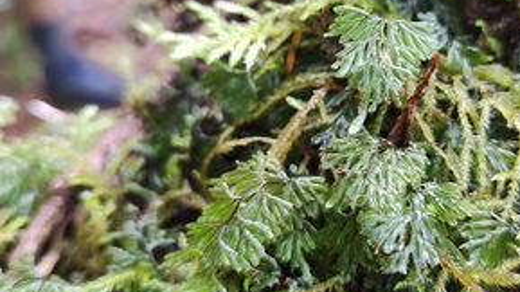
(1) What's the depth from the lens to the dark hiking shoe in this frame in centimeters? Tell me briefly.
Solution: It's about 172.1 cm away.
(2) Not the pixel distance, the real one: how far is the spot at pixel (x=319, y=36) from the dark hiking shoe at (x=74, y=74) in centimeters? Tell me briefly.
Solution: About 111.1 cm, straight-line.
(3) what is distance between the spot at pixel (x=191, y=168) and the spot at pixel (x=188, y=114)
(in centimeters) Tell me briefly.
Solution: About 5.6 cm apart.
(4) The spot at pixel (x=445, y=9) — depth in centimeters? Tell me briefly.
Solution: That's 75.1 cm.
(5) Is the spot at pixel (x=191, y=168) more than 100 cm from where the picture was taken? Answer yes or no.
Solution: No.
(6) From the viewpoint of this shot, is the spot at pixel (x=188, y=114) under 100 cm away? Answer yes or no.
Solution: Yes.
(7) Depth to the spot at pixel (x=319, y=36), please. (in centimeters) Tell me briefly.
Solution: About 73.5 cm.
